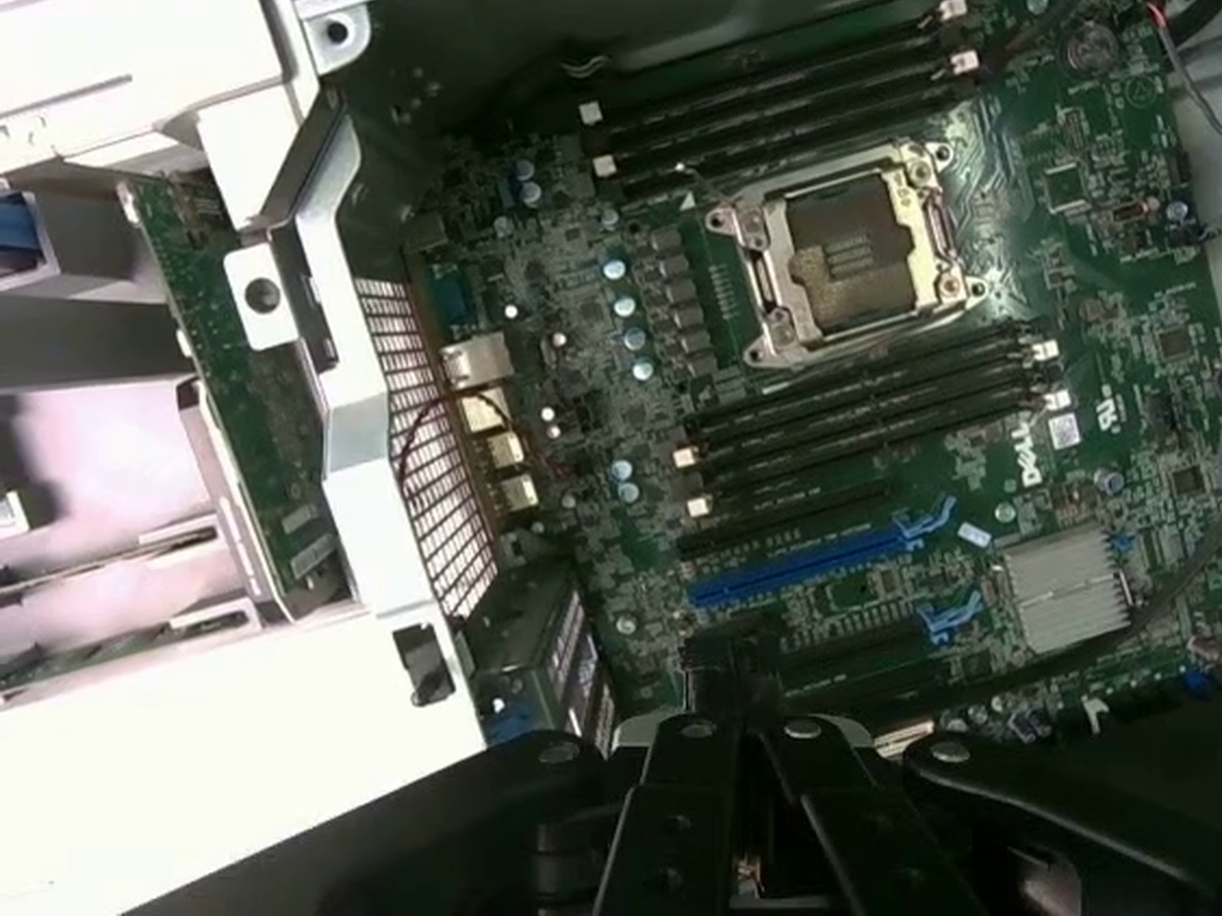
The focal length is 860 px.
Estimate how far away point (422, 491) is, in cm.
25.4
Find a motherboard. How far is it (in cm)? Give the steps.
Pixel: (832, 320)
Edges: (758, 41), (928, 711)
Span in pixels = √((928 - 758)² + (711 - 41)²) = 691 px
Actual span ≈ 28.4 cm
Depth = focal length × actual span / span in pixels = 860 × 28.4 / 691 = 35.3 cm
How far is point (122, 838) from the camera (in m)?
0.383
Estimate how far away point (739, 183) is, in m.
0.341
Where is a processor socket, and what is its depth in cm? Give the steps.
Pixel: (847, 242)
Edges: (749, 283), (950, 225)
Span in pixels = √((950 - 749)² + (283 - 225)²) = 209 px
Actual span ≈ 8.4 cm
Depth = focal length × actual span / span in pixels = 860 × 8.4 / 209 = 34.6 cm
